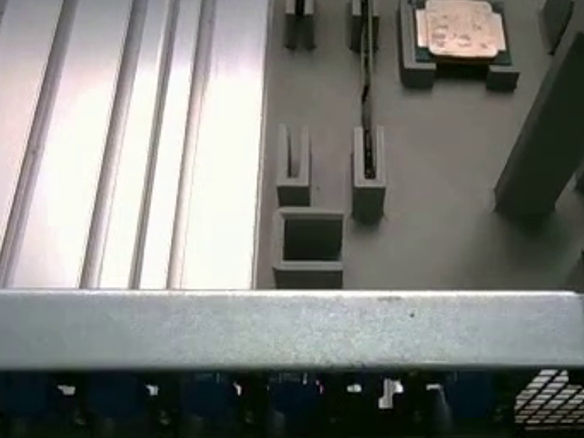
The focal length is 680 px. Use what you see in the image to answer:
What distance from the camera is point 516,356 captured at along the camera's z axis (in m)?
0.128

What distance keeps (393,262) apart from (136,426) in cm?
18.5

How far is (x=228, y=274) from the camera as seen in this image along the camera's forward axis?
0.329 metres

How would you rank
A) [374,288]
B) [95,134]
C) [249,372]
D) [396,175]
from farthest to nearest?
[95,134] > [396,175] > [374,288] > [249,372]

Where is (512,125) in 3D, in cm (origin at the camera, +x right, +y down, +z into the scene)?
(12.3, -5.2, 36.7)

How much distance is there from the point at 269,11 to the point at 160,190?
14.4cm

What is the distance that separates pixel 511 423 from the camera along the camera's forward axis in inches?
6.35

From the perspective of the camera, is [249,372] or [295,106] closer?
[249,372]

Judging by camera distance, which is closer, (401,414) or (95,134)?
(401,414)

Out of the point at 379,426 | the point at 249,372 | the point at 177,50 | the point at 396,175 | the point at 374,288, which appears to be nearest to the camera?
the point at 249,372

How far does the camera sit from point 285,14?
0.384 m

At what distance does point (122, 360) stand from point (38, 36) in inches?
13.13

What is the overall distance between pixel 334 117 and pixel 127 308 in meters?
0.254

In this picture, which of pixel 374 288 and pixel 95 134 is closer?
pixel 374 288

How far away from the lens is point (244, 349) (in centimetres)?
13.1

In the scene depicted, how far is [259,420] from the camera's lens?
16.3 cm

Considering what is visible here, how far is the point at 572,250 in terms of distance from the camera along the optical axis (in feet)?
1.068

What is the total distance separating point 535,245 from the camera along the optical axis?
328mm

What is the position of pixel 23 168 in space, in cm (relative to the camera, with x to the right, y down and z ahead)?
(-13.7, -2.5, 36.6)

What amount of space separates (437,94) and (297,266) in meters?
0.150

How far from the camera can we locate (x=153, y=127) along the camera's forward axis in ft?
1.242

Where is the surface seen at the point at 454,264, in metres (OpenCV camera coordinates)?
(0.080, 0.022, 0.324)

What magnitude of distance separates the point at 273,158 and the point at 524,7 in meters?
0.188
